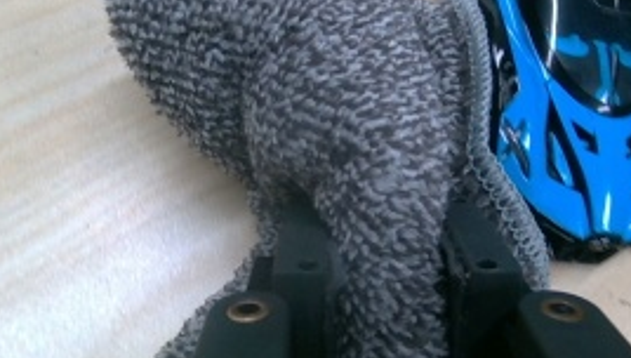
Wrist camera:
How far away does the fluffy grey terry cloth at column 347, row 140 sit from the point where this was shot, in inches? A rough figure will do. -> Looks like 3 inches.
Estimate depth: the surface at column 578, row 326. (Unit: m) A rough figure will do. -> About 0.06 meters.
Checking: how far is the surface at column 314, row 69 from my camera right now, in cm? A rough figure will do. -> It's about 8 centimeters away.
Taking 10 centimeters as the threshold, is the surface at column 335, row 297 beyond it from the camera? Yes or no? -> No.
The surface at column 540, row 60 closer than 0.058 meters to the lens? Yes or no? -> No.
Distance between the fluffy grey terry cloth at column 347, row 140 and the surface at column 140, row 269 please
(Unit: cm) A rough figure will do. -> 6 centimeters or so.
